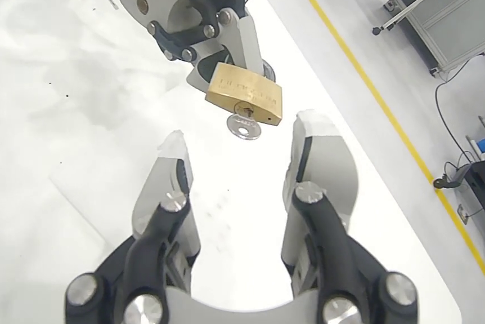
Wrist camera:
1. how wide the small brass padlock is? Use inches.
1.1 inches
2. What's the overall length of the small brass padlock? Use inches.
1.8 inches
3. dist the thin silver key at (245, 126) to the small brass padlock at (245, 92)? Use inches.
0.9 inches
